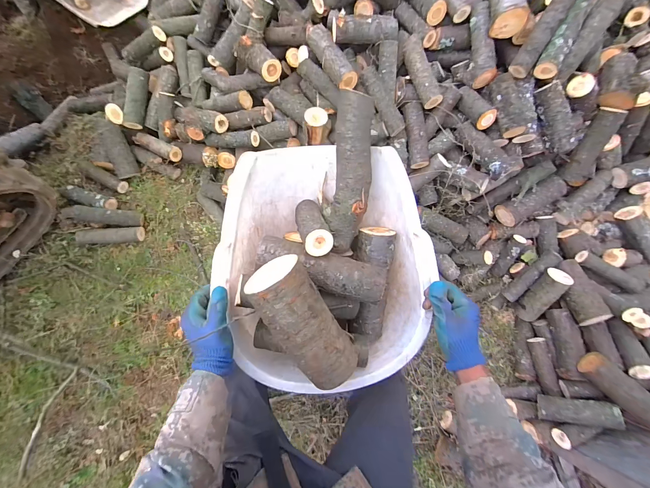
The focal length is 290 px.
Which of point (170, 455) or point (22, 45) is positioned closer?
point (170, 455)

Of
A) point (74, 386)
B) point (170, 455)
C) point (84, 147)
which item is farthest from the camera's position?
point (84, 147)

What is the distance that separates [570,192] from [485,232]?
35.9 cm

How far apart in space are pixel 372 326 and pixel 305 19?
1135 millimetres

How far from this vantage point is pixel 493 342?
1257 mm

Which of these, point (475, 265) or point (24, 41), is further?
point (24, 41)

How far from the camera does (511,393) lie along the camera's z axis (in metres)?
1.181

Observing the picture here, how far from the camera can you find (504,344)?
1237mm

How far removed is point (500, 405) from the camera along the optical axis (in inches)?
16.34

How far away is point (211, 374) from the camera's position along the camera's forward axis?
43.6cm

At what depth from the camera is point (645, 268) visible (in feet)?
4.084

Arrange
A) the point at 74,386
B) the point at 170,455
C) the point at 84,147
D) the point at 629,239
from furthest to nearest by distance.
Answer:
1. the point at 84,147
2. the point at 629,239
3. the point at 74,386
4. the point at 170,455

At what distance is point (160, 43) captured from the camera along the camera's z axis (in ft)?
4.109

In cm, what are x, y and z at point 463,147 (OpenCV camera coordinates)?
(48.6, -33.7, 102.2)

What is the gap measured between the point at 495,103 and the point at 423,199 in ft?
1.280

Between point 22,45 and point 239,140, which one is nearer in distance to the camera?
point 239,140

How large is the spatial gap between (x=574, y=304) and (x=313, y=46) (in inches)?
52.33

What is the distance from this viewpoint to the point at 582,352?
1.082 meters

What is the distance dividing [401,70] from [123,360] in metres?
1.527

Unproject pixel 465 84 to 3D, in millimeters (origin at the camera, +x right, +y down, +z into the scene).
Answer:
(492, -557, 1018)

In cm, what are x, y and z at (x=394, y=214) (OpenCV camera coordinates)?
(13.3, -5.8, 56.2)

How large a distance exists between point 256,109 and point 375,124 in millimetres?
454

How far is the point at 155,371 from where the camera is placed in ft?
3.655
